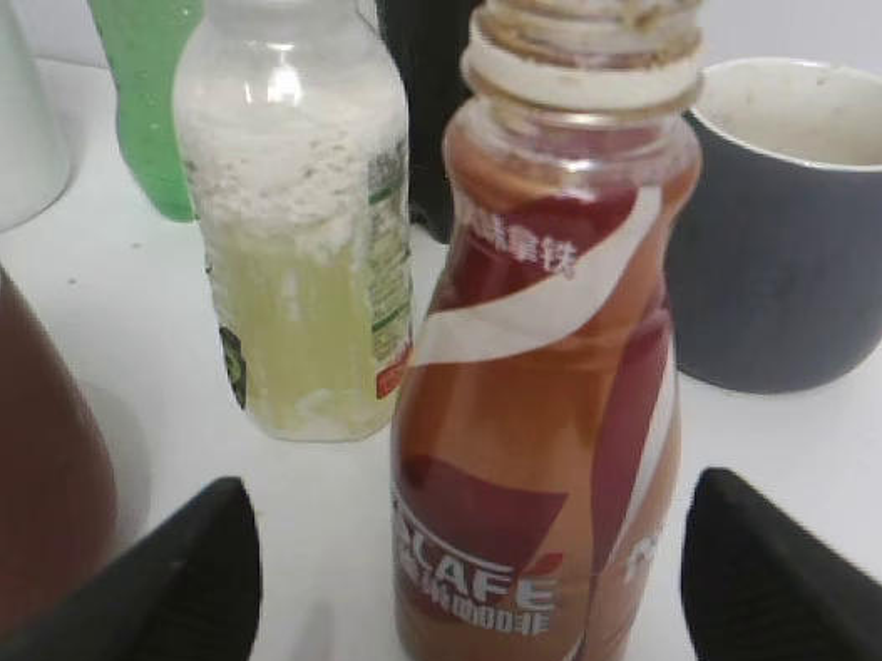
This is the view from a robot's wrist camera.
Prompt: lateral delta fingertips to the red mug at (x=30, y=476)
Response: It comes to 90 mm to the left.

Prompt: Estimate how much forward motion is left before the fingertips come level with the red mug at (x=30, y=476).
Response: It's 48 mm.

